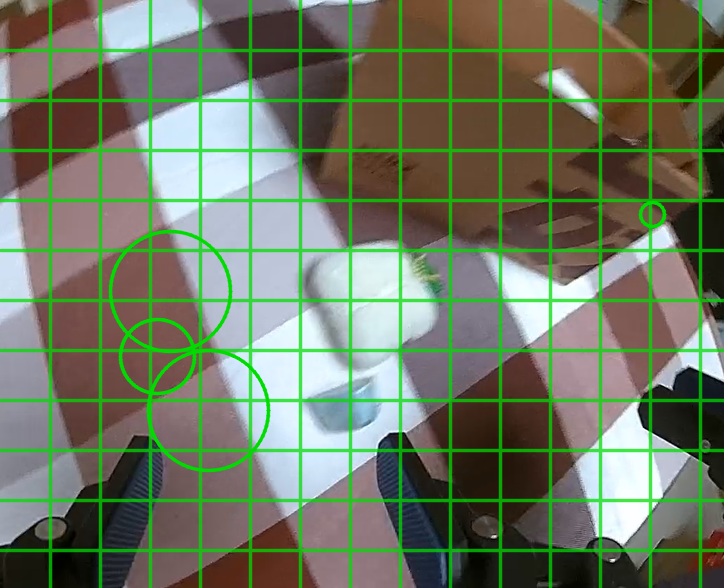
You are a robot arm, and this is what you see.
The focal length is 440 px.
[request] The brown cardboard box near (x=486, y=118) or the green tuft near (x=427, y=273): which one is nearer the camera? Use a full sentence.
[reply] Between the brown cardboard box near (x=486, y=118) and the green tuft near (x=427, y=273), the one more in the foreground is the brown cardboard box.
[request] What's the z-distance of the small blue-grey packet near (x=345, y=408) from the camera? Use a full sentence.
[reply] The picture puts the small blue-grey packet near (x=345, y=408) at a depth of 22.9 cm.
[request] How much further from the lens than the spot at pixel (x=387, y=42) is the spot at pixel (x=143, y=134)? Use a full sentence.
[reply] Behind the spot at pixel (x=387, y=42), at a greater camera distance, sits the spot at pixel (x=143, y=134), by 9.8 cm.
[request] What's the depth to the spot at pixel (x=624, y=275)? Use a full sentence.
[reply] The distance from the camera to the spot at pixel (x=624, y=275) is 38.4 cm.
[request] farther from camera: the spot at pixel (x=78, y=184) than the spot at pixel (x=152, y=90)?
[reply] Nope.
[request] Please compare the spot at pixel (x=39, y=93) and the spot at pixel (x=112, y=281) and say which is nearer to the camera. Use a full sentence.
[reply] Between the spot at pixel (x=39, y=93) and the spot at pixel (x=112, y=281), the one more in the foreground is the spot at pixel (x=112, y=281).
